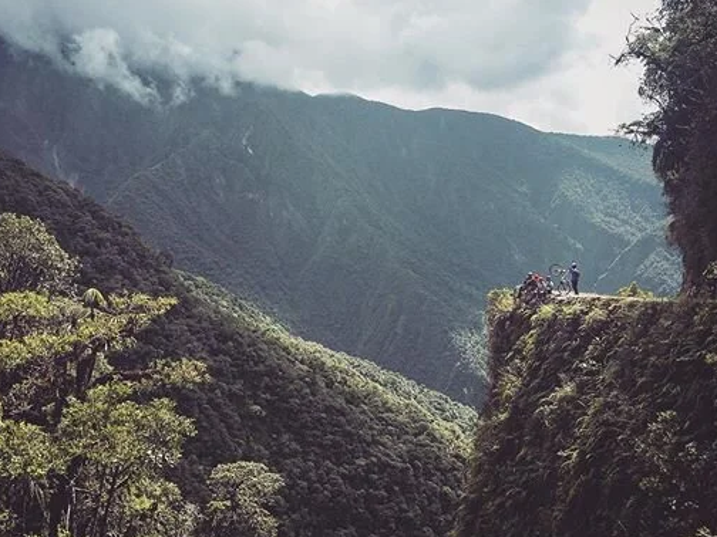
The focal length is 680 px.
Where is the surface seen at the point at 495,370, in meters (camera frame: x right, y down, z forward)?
(4.94, 3.67, 24.78)

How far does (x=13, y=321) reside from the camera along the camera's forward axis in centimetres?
1406

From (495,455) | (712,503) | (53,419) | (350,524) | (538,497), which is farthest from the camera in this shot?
(350,524)

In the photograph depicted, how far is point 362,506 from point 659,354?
156 ft

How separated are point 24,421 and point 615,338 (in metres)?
13.4

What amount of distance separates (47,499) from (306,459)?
153 feet

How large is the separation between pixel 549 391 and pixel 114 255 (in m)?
58.7

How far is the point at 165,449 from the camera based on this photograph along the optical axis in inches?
553

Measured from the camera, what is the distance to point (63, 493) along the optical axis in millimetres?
12445

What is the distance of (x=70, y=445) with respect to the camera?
1159cm

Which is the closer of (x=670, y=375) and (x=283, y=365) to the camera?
(x=670, y=375)

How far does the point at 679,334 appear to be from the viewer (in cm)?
1414

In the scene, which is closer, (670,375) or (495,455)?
(670,375)

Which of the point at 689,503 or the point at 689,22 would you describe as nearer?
the point at 689,503

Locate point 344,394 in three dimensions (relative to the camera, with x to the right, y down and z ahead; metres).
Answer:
(-1.51, 13.71, 74.27)

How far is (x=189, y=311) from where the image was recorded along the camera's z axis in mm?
69741

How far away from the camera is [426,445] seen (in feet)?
232

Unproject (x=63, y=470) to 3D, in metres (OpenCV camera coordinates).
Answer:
(-5.12, 3.52, 11.67)

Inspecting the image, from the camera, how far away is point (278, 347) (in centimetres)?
7867

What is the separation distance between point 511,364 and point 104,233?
59122 mm

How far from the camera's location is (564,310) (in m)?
20.6

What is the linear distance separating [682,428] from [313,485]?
4862 cm

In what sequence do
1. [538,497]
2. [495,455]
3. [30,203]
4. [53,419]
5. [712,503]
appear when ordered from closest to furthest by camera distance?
[712,503]
[53,419]
[538,497]
[495,455]
[30,203]
